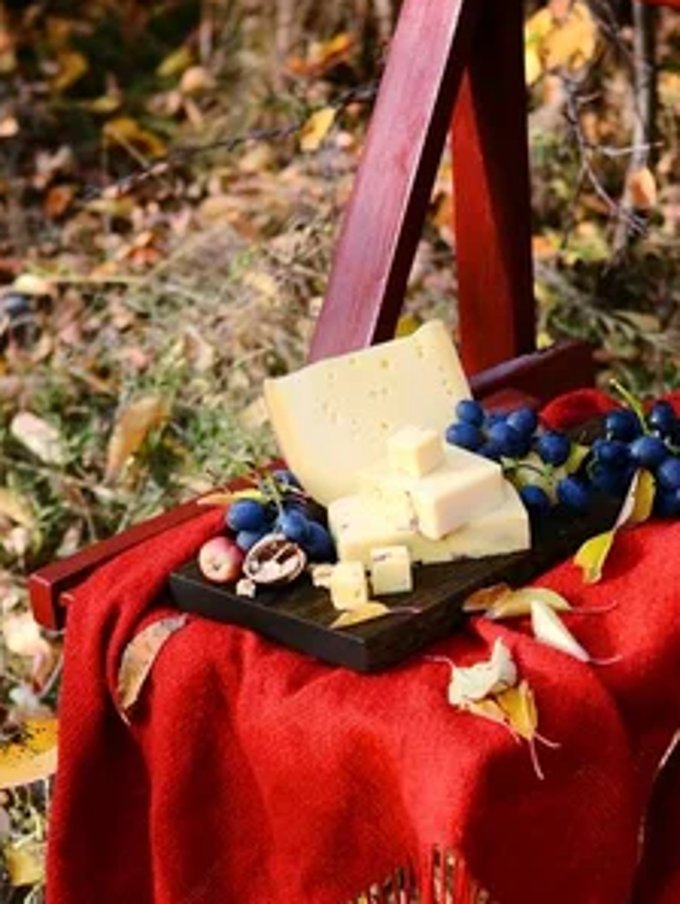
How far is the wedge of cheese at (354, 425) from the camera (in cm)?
218.8
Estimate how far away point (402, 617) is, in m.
2.05
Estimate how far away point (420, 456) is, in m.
2.09
